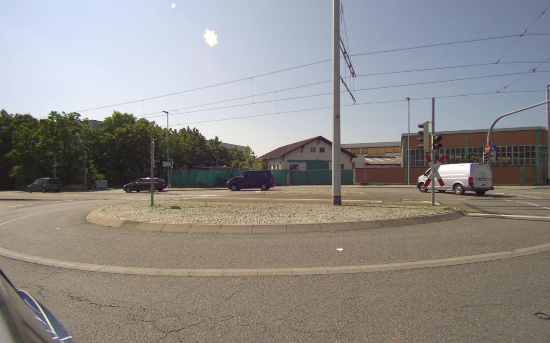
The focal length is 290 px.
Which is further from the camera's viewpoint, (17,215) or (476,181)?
(476,181)

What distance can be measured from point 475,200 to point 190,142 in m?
49.4

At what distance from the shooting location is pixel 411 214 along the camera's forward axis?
760 centimetres

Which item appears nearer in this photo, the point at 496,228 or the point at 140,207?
the point at 496,228

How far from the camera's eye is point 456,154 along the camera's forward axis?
31483mm

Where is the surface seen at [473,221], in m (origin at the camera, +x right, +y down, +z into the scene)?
(5.16, 1.26, 7.57)

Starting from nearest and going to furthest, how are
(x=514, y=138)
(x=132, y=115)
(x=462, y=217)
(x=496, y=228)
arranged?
(x=496, y=228), (x=462, y=217), (x=514, y=138), (x=132, y=115)

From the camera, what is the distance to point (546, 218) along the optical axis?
8220 millimetres

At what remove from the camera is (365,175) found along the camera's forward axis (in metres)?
33.0

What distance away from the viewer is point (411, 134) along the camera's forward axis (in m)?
33.0

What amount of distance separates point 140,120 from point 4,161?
77.8ft

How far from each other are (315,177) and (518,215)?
27.1 metres

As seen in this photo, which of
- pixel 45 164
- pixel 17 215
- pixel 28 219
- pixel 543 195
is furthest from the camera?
pixel 45 164

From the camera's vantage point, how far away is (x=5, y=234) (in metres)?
6.94

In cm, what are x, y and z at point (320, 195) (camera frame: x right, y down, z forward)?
(307, 157, 1944)

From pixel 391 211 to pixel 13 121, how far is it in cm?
6428

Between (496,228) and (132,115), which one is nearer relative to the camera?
(496,228)

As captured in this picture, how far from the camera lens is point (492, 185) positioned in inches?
677

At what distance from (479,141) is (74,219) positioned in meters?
35.7

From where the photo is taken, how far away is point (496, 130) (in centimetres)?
3006

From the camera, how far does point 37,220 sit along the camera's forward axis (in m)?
9.42

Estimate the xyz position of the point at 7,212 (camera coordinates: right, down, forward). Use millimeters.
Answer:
(-12333, 1832, 13064)

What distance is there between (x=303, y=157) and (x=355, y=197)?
29.7 m
